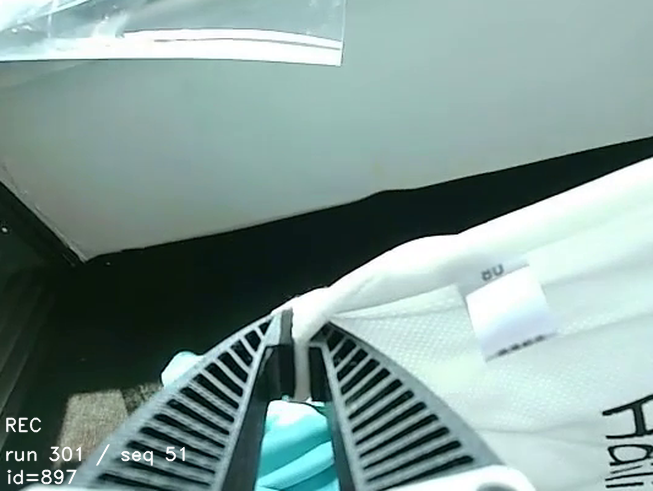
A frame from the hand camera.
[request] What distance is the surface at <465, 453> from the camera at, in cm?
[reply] 8.5
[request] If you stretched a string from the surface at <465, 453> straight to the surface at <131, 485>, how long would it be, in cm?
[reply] 5.0
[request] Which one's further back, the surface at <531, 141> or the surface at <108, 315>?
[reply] surface at <108, 315>
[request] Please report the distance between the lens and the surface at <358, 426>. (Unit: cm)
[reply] 9.4
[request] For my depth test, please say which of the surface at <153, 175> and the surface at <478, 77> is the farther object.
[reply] surface at <153, 175>
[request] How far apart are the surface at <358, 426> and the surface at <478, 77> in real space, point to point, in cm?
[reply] 46.2
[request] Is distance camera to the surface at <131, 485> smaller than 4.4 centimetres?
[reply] No
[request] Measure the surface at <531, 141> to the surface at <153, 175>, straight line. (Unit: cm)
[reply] 39.8
